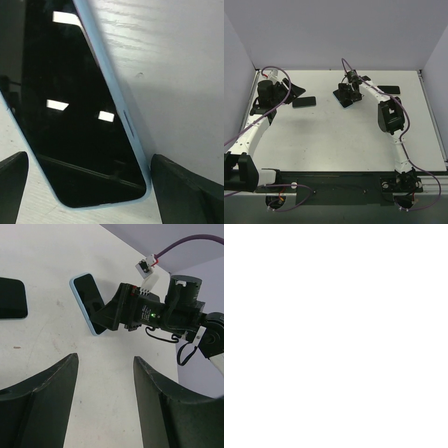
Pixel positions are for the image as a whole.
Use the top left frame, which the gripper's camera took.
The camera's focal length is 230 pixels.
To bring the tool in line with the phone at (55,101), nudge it left.
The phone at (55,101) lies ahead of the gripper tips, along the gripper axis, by 0.9 inches.
